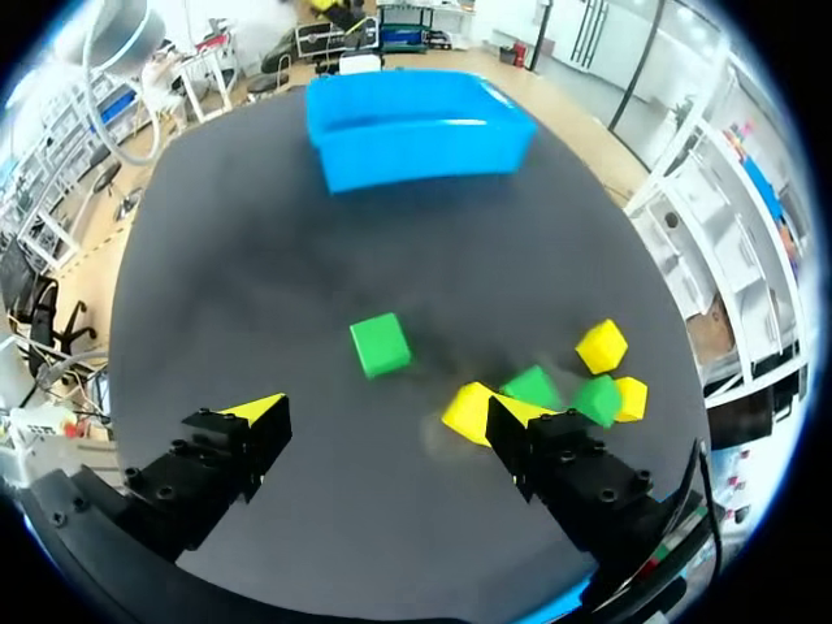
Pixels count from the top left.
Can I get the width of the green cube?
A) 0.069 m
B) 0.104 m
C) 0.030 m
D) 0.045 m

C

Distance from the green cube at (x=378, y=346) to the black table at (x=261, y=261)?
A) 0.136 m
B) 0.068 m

A

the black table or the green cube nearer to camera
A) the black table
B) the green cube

B

